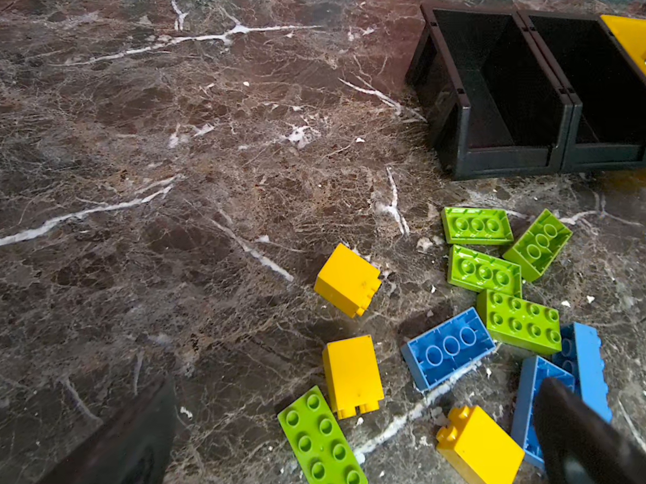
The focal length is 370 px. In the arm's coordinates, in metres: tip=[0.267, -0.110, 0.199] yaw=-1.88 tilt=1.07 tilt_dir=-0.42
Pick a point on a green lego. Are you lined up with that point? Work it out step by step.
Green lego: pixel (330, 466)
Going straight down, the gripper lands at: (295, 435)
Offset right in the picture ≈ 0.024 m
Offset up in the picture ≈ -0.016 m
Picture right, in the arm's axes = (cos(yaw), sin(yaw)) = (cos(-1.88), sin(-1.88)) = (-0.304, -0.953)
Picture up, in the arm's axes = (-sin(yaw), cos(yaw)) = (0.953, -0.304)
Move = offset right × picture right + offset up × picture up = 0.024 × (-0.304, -0.953) + (-0.016) × (0.953, -0.304) = (-0.023, -0.018) m
New position = tip + move = (0.267, -0.110) + (-0.023, -0.018) = (0.244, -0.128) m
Length of the move = √((-0.023)² + (-0.018)²) = 0.029 m
Lined up (within 0.02 m)? 0.029 ≥ 0.02, so no
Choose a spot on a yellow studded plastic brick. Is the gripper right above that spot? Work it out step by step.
Yellow studded plastic brick: pixel (479, 448)
Going straight down, the gripper lands at: (295, 435)
Offset right in the picture ≈ 0.117 m
Offset up in the picture ≈ -0.009 m
Picture right, in the arm's axes = (cos(yaw), sin(yaw)) = (cos(-1.88), sin(-1.88)) = (-0.304, -0.953)
Picture up, in the arm's axes = (-sin(yaw), cos(yaw)) = (0.953, -0.304)
Move = offset right × picture right + offset up × picture up = 0.117 × (-0.304, -0.953) + (-0.009) × (0.953, -0.304) = (-0.044, -0.109) m
New position = tip + move = (0.267, -0.110) + (-0.044, -0.109) = (0.223, -0.219) m
Length of the move = √((-0.044)² + (-0.109)²) = 0.118 m
Lined up (within 0.02 m)? 0.118 ≥ 0.02, so no
